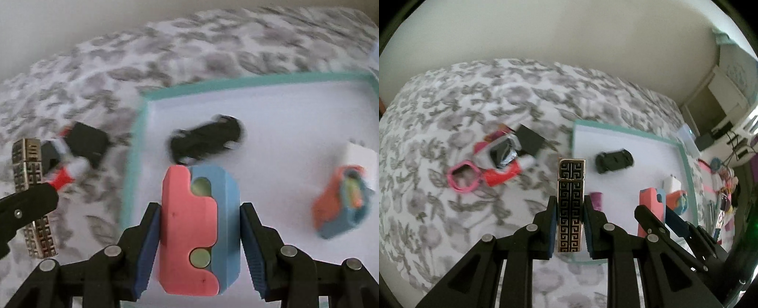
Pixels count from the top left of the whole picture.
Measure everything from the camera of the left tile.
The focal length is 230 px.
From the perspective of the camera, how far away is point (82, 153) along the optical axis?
9.42 inches

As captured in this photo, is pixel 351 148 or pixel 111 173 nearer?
pixel 351 148

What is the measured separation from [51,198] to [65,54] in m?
0.508

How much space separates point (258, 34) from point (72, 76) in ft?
1.188

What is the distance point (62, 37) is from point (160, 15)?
0.286 metres

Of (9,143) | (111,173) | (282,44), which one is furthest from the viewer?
(9,143)

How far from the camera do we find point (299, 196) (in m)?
0.186

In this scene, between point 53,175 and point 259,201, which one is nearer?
point 259,201

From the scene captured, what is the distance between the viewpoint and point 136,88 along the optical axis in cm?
31.6

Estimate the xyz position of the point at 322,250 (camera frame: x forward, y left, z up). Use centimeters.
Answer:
(15.7, -11.3, -8.4)

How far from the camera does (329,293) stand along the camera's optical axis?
6.0 cm

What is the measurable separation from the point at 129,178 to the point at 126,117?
11.3 centimetres

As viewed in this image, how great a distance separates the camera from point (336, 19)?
0.310 metres

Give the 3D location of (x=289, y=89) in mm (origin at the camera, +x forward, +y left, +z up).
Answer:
(238, -117, 75)

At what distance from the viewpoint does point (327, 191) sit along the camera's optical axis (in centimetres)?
14.3

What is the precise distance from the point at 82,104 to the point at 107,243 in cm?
23.0

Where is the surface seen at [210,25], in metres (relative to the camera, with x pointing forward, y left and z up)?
(0.362, -0.038, 0.232)

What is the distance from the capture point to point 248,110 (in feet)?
0.805

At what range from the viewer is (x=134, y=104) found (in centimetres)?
29.9

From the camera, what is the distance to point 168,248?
0.103 m

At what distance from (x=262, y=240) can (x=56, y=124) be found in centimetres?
36.6

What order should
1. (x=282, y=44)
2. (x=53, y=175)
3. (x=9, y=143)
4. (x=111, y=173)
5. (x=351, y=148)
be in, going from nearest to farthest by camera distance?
(x=351, y=148) < (x=53, y=175) < (x=111, y=173) < (x=282, y=44) < (x=9, y=143)
